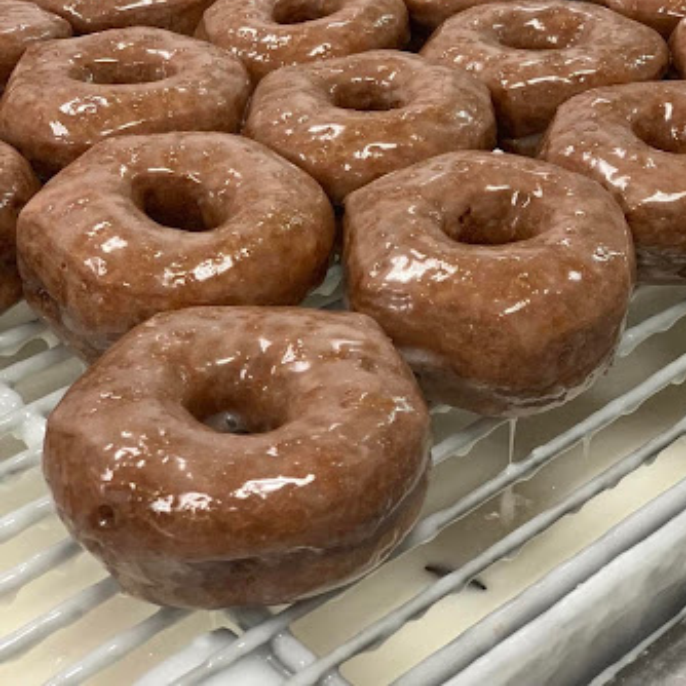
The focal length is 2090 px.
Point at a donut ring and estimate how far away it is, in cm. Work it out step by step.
Position in the image: (245, 473)
Opposite edges: (48, 481), (426, 432)
Span in pixels = √((426 − 48)² + (481 − 432)²) = 381 px
Real span ≈ 9.3 cm
Distance = focal length × real span / span in pixels = 2090 × 9.3 / 381 = 51.0 cm
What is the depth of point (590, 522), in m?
0.579
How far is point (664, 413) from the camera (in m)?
0.624
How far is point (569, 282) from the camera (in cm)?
56.8
